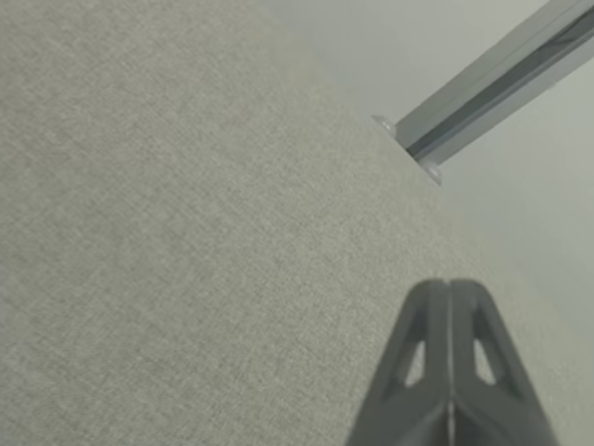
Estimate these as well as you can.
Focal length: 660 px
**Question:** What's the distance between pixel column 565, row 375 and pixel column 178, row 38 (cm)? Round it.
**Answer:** 28

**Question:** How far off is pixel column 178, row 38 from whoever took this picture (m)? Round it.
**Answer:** 0.30

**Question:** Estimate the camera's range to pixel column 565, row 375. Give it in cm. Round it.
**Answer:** 38

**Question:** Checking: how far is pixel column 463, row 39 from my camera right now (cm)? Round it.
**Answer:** 61

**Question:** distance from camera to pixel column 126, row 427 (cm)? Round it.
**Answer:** 20

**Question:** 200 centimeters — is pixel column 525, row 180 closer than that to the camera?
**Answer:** Yep

